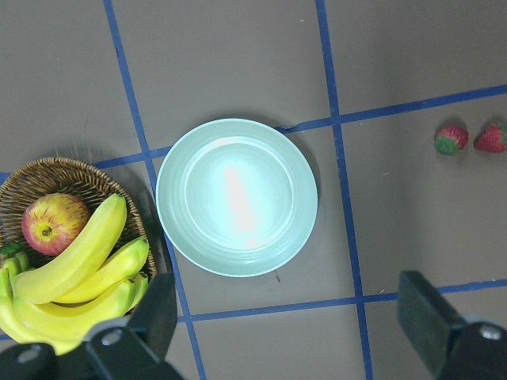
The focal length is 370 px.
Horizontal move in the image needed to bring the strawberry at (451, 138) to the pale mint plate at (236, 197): left.
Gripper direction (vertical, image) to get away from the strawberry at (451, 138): down.
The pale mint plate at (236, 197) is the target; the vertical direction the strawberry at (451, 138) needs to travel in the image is down.
